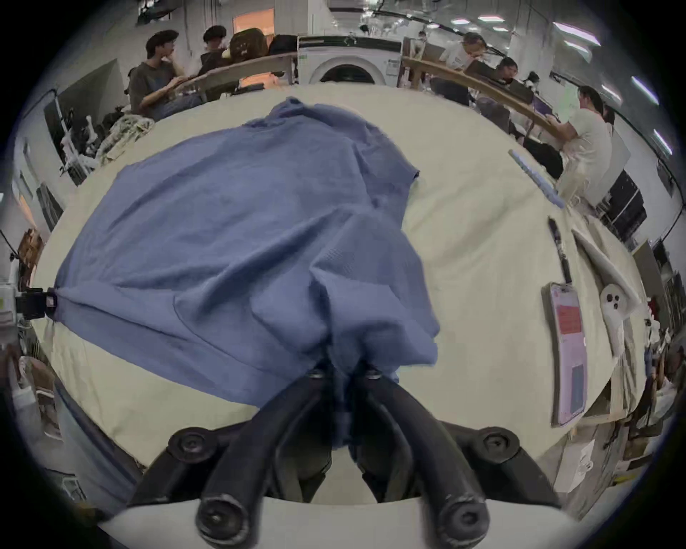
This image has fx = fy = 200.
1. Distance from camera: which is greater, the point at 200,166 or the point at 492,133? Use a full sentence.
Of the point at 200,166 and the point at 492,133, the camera is farther from the point at 492,133.
2. Looking at this photo, what's the depth of the point at 477,398 (inches)? Round it. Use a full sentence.
Measured from the camera, the point at 477,398 is 4 in away.
3. Quick check: how far is the point at 477,398 from the point at 492,133 (inches)? Round it. Use a full sentence.
The real-world distance between the point at 477,398 and the point at 492,133 is approximately 29 in.
4. closer to camera: the point at 195,317 or the point at 336,179? Use a full sentence.
Comparing how far the point at 195,317 and the point at 336,179 are from the camera, the nearer is the point at 195,317.
5. In three-dimensional space, how far apart are the point at 491,312 and the point at 336,179 (inches)? Round it. Use a full sentence.
The point at 336,179 lies at a distance from the point at 491,312 of about 7 in.
